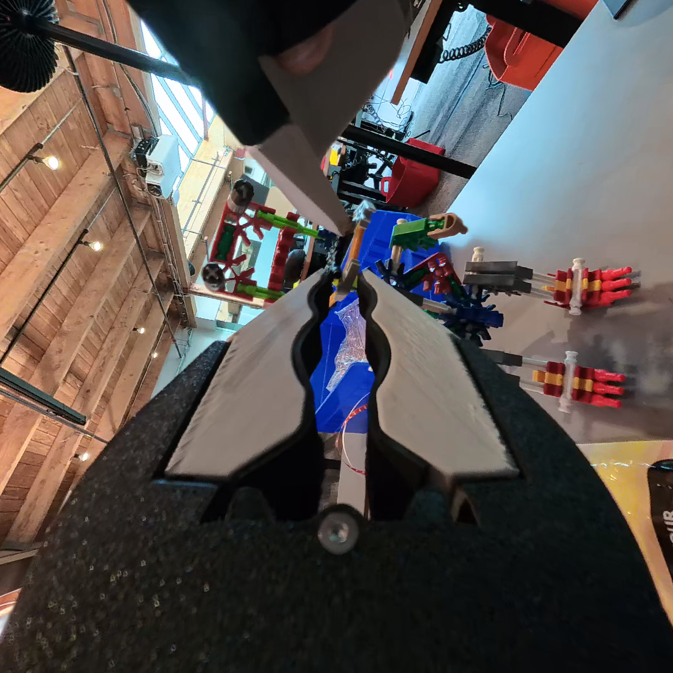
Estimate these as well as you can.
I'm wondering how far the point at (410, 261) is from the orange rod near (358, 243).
10 inches.
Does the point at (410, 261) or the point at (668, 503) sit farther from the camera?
The point at (410, 261).
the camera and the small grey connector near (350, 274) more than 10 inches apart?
No.
